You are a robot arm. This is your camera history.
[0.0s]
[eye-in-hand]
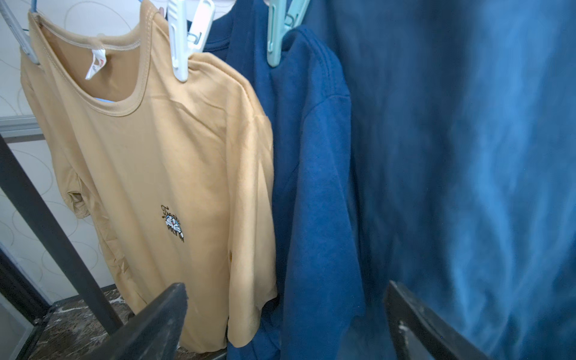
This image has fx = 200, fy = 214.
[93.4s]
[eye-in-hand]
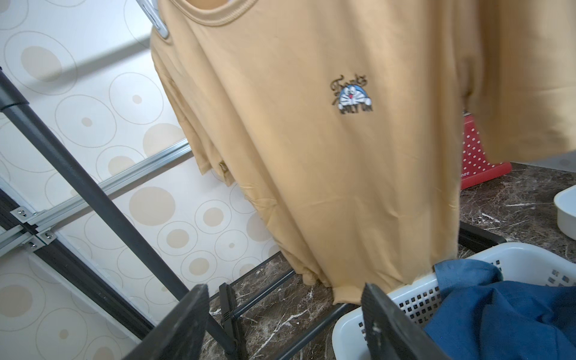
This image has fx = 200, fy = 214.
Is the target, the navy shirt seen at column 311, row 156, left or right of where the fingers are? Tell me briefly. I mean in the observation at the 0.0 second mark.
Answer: Right, no doubt.
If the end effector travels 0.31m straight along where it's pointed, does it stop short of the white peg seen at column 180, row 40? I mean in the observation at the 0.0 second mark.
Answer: No.
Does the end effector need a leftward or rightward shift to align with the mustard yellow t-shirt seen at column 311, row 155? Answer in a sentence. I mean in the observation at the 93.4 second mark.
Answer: That's right.
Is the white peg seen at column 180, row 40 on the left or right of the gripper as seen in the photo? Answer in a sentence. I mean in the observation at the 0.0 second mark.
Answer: It's left for the white peg seen at column 180, row 40.
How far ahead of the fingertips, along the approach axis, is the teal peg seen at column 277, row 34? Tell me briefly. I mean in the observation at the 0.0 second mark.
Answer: Looks like 0.149m.
